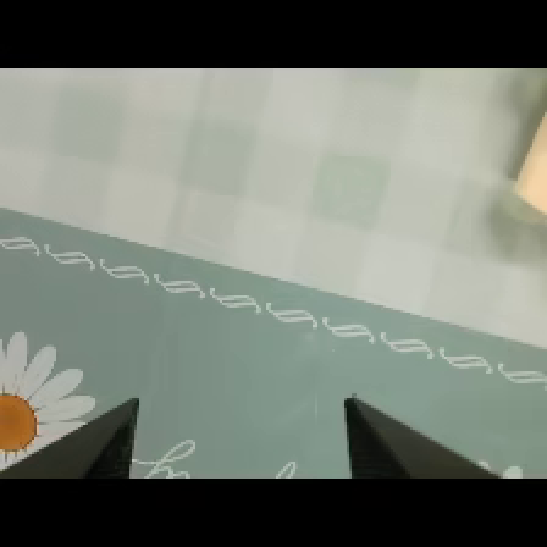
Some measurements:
How far away from the viewer does pixel [225, 347] sit? Answer in meters.
Answer: 0.353 meters
Please tell me the depth of pixel [157, 279] as seen from the camera. Answer in meters.
Answer: 0.351 meters
What depth does the camera see pixel [330, 223] at? Answer in meters.
Answer: 0.335 meters
Distance from camera to pixel [142, 184]: does it exceed 0.2 meters? True or false?
Answer: true
From the camera, how far is pixel [279, 431]? Answer in meters.
Answer: 0.356 meters
